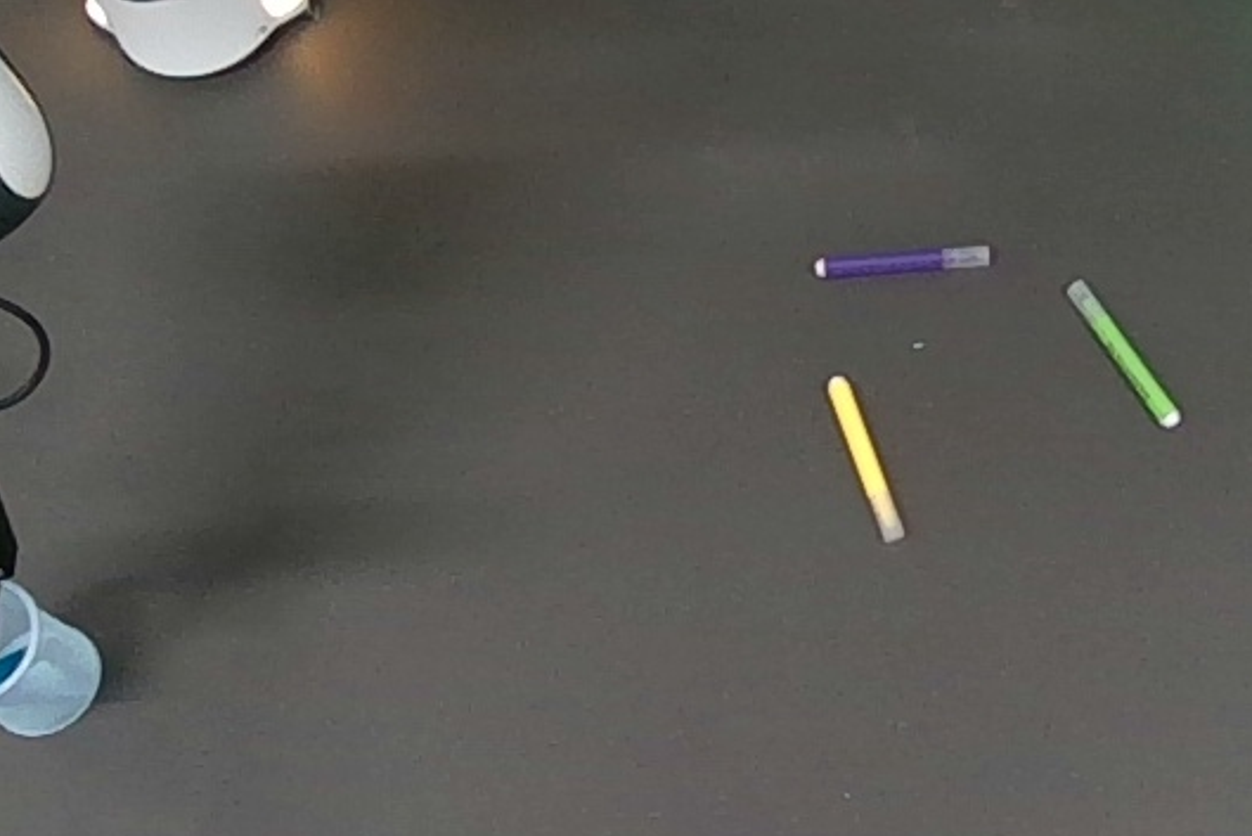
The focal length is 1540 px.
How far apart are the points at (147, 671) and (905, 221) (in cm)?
64.6
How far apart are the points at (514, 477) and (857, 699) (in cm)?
30.2
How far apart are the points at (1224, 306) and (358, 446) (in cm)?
65.5
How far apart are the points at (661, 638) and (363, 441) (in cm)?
27.5
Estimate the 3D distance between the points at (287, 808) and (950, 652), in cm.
46.7
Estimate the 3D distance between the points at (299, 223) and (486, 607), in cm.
35.7
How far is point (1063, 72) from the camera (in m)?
1.234
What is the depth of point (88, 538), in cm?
112.8
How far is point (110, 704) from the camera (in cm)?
107.9
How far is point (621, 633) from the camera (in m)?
1.091
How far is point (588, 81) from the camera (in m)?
1.247
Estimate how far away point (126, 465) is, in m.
1.148
